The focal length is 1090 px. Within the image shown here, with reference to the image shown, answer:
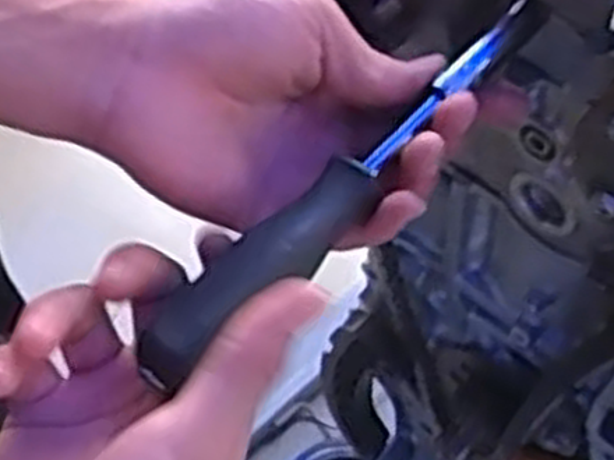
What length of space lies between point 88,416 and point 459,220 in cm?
28.4

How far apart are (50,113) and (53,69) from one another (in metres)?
0.017

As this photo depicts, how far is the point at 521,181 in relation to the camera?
505 mm

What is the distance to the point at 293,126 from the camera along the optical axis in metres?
0.390

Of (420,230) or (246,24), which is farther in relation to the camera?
(420,230)

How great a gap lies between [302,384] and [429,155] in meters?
0.861

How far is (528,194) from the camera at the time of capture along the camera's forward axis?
0.510 m

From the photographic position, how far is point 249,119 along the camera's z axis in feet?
1.223

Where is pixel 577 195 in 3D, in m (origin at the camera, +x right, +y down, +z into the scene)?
(0.117, -0.014, 0.489)

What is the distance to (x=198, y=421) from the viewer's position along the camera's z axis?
300 millimetres

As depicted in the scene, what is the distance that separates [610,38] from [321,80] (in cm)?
9.9

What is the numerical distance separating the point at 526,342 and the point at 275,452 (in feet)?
2.078

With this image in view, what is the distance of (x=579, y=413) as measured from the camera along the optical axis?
62.0 centimetres

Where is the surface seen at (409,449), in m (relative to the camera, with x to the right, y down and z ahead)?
(0.080, 0.172, 0.849)

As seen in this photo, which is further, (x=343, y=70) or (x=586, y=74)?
(x=586, y=74)

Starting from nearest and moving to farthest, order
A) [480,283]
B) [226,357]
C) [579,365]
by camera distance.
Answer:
1. [226,357]
2. [579,365]
3. [480,283]

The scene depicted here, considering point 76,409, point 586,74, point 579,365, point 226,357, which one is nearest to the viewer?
point 226,357

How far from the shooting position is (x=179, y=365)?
32.8 centimetres

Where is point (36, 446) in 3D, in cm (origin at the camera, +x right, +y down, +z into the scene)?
(-8.6, 6.9, 33.7)

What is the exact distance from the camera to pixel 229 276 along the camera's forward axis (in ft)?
1.152

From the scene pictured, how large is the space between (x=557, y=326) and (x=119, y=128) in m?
0.326

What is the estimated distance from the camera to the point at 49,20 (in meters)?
0.344

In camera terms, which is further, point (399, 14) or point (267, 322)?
point (399, 14)
